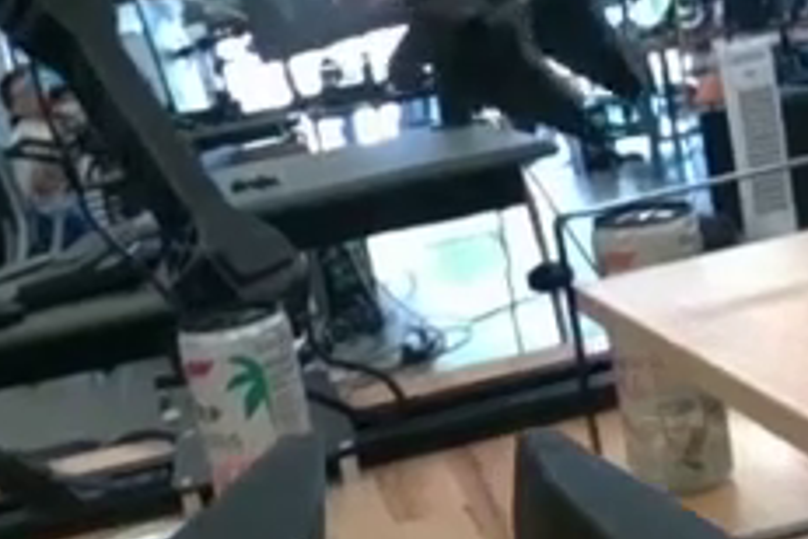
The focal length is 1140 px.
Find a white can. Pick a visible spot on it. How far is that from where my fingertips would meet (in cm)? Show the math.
Where the fingertips would meet: at (434, 475), depth ≈ 10.9 cm
White can: at (236, 344), depth ≈ 57.0 cm
Ahead = object depth - fingertip depth = 57.0 - 10.9 = 46.1 cm
Right of the fingertips ≈ -5.5 cm
Down from the fingertips ≈ 1.3 cm
Total distance = sqrt(ahead^2 + right^2 + down^2) = sqrt(46.1^2 + (-5.5)^2 + 1.3^2) = 46.4 cm
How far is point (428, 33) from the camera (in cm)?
53.9
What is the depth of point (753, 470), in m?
0.638
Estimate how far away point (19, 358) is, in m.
1.211
